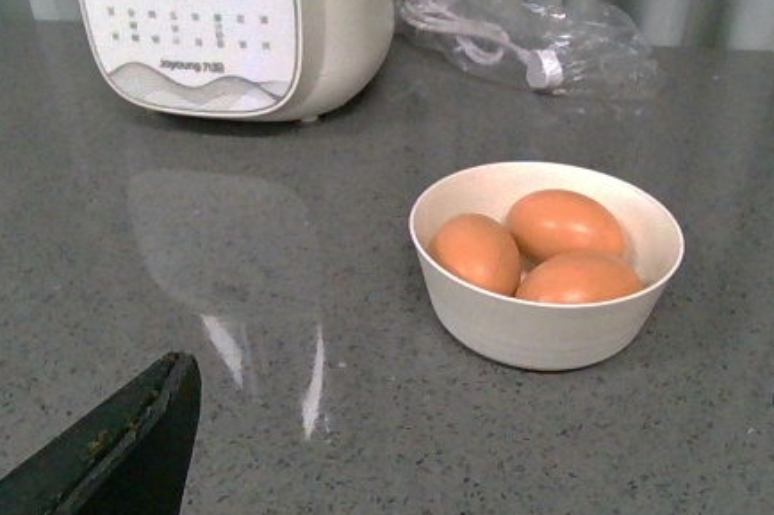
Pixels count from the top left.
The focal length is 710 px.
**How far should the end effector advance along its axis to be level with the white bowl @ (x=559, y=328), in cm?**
About 13.9 cm.

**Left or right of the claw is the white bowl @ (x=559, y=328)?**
Right.

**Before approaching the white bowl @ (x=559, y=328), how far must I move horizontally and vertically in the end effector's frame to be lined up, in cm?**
4.6 cm right, then 10.6 cm down.

